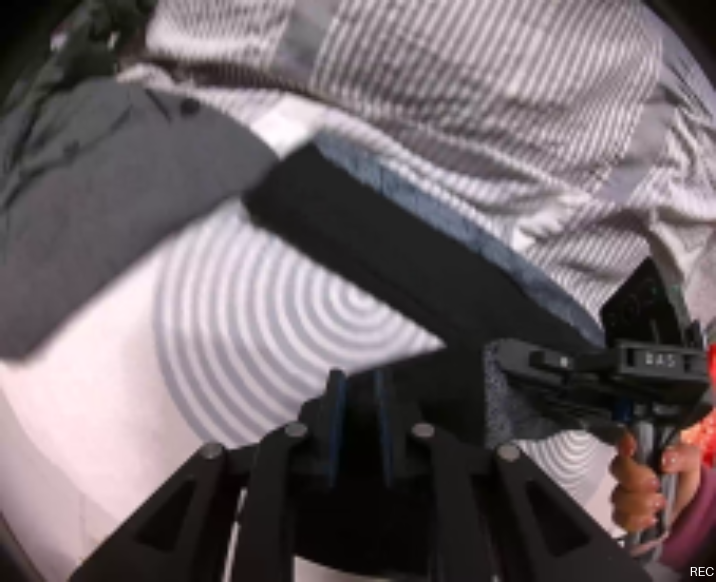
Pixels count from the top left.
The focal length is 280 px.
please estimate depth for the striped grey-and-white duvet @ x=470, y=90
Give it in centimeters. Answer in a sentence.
Along the camera's viewing axis, the striped grey-and-white duvet @ x=470, y=90 is 21.3 centimetres out.

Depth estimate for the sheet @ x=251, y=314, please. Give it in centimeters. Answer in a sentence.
As far as I can tell, the sheet @ x=251, y=314 is 18.2 centimetres from the camera.

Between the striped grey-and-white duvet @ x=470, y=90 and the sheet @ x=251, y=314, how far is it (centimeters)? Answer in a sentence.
The distance separating the sheet @ x=251, y=314 and the striped grey-and-white duvet @ x=470, y=90 is roughly 31.2 centimetres.

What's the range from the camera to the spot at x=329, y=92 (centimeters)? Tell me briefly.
The depth of the spot at x=329, y=92 is 25.0 centimetres.

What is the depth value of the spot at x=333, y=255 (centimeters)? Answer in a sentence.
The range from the camera to the spot at x=333, y=255 is 20.3 centimetres.

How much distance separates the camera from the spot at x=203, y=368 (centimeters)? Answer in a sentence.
Relative to the camera, the spot at x=203, y=368 sits at a depth of 16.2 centimetres.

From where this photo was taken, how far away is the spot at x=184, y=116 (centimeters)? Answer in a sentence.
The picture puts the spot at x=184, y=116 at a depth of 20.4 centimetres.

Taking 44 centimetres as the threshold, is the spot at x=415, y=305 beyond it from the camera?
No.

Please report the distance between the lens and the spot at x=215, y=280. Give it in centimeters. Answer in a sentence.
The distance between the lens and the spot at x=215, y=280 is 17.7 centimetres.

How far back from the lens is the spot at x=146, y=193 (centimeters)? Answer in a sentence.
The camera's distance to the spot at x=146, y=193 comes out to 15.8 centimetres.

